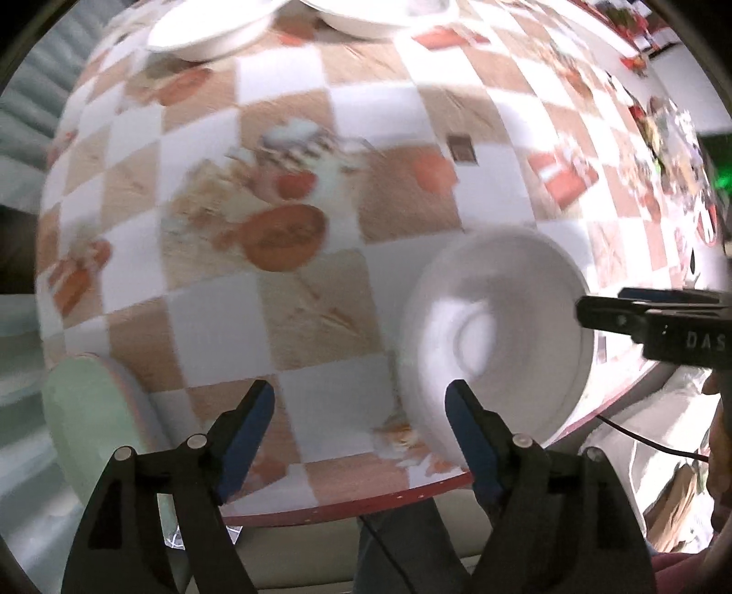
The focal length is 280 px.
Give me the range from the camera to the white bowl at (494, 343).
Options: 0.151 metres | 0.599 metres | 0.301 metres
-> 0.151 metres
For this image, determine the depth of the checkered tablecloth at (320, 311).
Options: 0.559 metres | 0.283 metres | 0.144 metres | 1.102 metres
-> 0.144 metres
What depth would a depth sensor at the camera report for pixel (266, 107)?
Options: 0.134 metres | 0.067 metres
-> 0.134 metres
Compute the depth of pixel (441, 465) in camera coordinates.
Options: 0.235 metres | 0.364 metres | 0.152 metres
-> 0.152 metres
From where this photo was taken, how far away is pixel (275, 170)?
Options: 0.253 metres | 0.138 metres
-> 0.138 metres
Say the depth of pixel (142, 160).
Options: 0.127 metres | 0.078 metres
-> 0.127 metres
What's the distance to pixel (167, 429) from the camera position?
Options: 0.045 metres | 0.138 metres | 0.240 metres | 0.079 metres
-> 0.138 metres
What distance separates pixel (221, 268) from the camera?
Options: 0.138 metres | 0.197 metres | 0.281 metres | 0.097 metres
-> 0.138 metres
